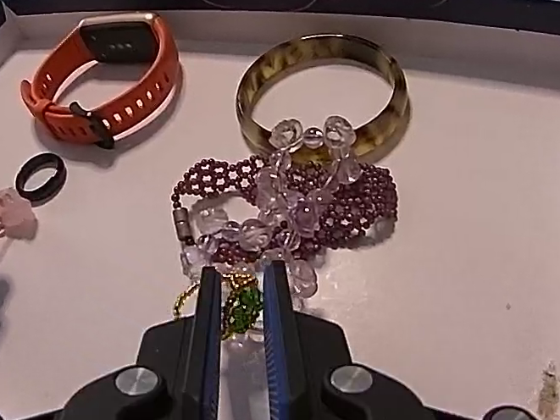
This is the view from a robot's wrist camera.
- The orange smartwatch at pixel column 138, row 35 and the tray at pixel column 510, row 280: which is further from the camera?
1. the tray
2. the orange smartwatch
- 2
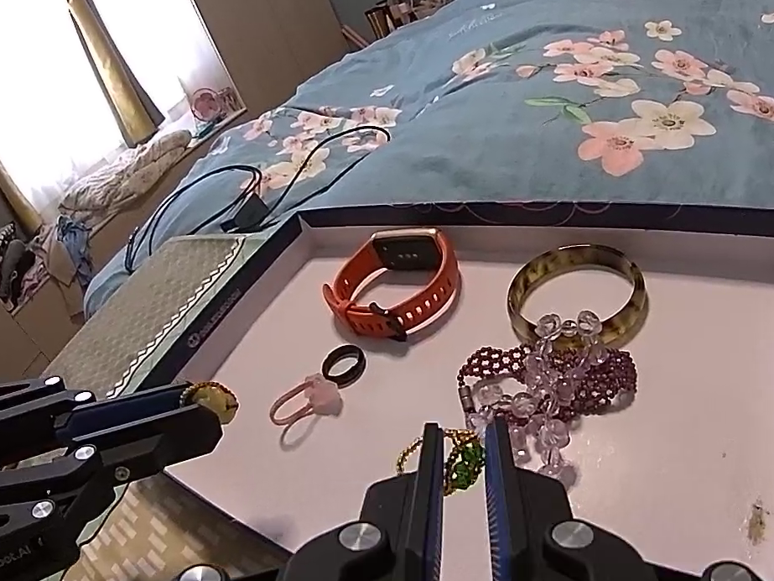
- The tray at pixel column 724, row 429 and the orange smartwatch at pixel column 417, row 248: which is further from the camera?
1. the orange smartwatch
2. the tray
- 1
